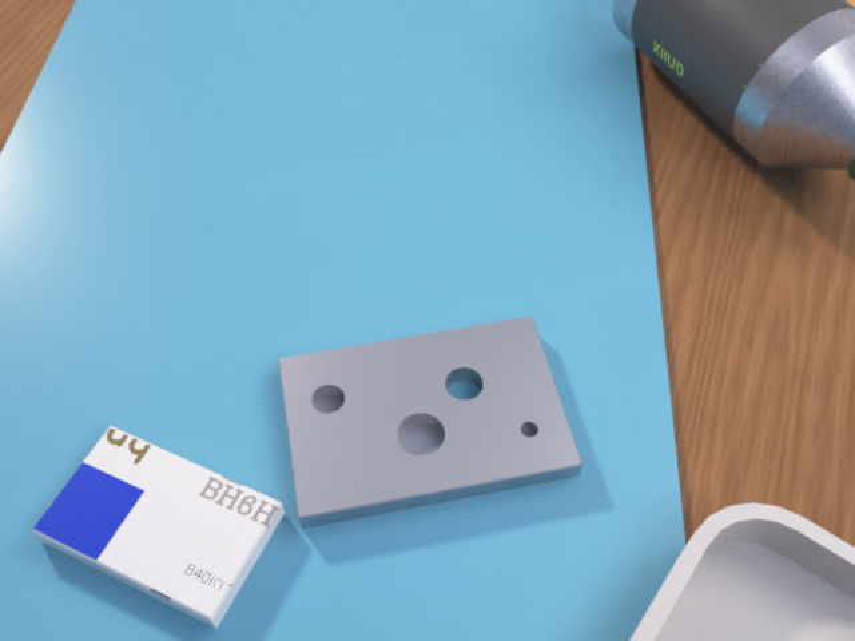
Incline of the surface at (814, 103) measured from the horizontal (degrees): 62°
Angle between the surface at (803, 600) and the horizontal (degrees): 0°
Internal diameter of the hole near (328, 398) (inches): 0.5in
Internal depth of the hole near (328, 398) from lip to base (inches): 0.3in
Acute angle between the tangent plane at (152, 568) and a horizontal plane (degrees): 0°
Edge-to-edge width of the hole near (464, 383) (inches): 0.5in
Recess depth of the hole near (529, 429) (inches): 0.2in
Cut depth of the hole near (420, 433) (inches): 0.3in
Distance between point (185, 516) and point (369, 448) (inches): 2.5in
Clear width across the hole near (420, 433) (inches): 0.7in
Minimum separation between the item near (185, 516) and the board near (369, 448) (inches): 0.2in
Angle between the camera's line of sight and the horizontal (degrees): 55°
